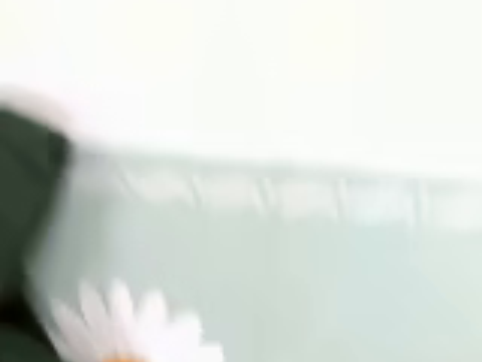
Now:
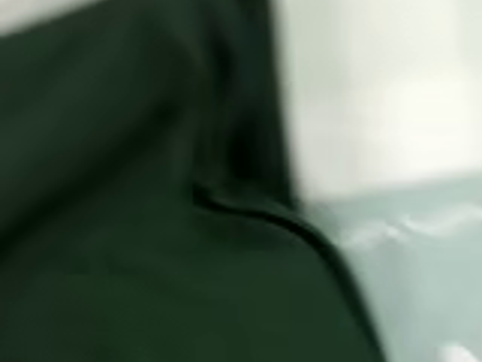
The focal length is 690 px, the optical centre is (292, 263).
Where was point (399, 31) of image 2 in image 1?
out of view
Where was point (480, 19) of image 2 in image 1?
out of view
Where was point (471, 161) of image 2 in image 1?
out of view
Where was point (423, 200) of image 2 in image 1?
out of view
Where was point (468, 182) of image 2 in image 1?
out of view
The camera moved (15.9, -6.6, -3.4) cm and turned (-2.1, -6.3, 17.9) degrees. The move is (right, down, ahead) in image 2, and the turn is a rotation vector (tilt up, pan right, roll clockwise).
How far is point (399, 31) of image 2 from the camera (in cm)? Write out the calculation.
Same point in image 1: out of view, so can't triangulate
Depth by eye ≈ 26.8 cm
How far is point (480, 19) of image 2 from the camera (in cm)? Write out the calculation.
Same point in image 1: out of view, so can't triangulate
Depth by eye ≈ 25.9 cm
